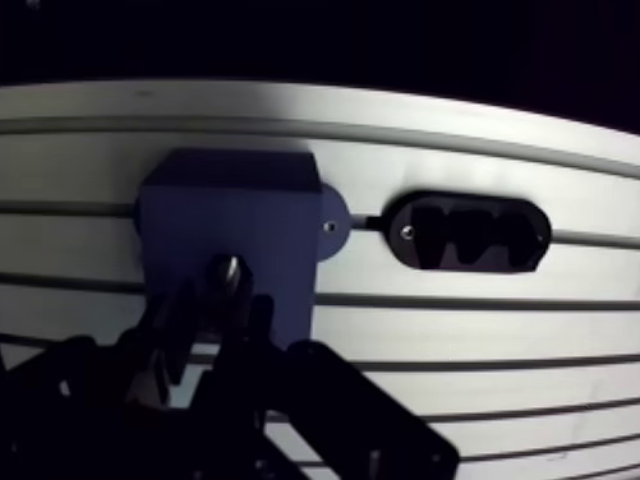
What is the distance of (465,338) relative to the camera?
12.28 inches

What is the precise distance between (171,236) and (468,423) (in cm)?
27.1

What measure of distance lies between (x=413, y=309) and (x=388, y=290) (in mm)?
22

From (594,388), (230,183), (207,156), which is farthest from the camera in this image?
(594,388)

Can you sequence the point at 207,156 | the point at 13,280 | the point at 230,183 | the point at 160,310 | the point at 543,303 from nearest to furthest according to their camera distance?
1. the point at 160,310
2. the point at 230,183
3. the point at 207,156
4. the point at 13,280
5. the point at 543,303

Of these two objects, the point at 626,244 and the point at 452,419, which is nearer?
the point at 626,244

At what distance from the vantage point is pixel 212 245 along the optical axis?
198 mm

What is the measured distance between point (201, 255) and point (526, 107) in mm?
194

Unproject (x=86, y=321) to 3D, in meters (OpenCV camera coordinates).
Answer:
(-0.151, 0.052, 0.289)

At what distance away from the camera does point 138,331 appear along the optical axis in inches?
5.20

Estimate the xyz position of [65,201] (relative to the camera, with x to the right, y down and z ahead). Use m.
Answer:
(-0.147, -0.023, 0.257)

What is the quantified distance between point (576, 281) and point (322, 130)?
0.20 m

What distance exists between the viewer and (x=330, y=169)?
0.856 feet

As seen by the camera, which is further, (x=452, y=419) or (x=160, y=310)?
(x=452, y=419)

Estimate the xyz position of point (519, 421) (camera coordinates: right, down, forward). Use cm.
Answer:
(16.1, 14.5, 35.1)

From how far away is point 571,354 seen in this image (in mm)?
326

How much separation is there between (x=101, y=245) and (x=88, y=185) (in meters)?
0.04

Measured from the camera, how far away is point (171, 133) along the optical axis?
24.7cm

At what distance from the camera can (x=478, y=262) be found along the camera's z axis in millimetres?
247

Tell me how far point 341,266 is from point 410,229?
0.151ft

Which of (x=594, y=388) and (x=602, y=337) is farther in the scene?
(x=594, y=388)

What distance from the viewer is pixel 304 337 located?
218mm

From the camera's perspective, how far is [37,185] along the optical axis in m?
0.25
